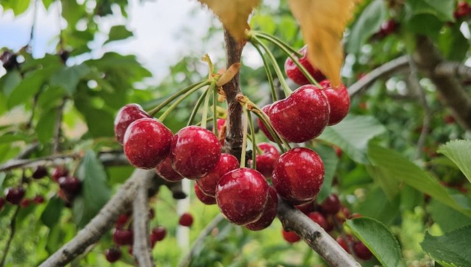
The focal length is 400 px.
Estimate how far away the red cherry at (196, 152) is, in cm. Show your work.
Endpoints: (195, 125), (195, 179)
True size ≈ 2.1 cm
Apparent size = 179 − 125 = 54 px
Distance = focal length × true size ÷ apparent size = 400 × 2.1 ÷ 54 = 15.6 cm
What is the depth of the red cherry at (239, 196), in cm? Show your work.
Endpoints: (241, 167), (241, 225)
True size ≈ 2.2 cm
Apparent size = 225 − 167 = 58 px
Distance = focal length × true size ÷ apparent size = 400 × 2.2 ÷ 58 = 15.2 cm
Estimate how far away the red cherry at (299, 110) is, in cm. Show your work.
Endpoints: (274, 128), (325, 96)
True size ≈ 2.4 cm
Apparent size = √((325 − 274)² + (128 − 96)²) = 60 px
Distance = focal length × true size ÷ apparent size = 400 × 2.4 ÷ 60 = 16.0 cm
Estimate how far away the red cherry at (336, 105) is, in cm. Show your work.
Endpoints: (326, 79), (335, 124)
True size ≈ 2.1 cm
Apparent size = √((335 − 326)² + (124 − 79)²) = 46 px
Distance = focal length × true size ÷ apparent size = 400 × 2.1 ÷ 46 = 18.3 cm
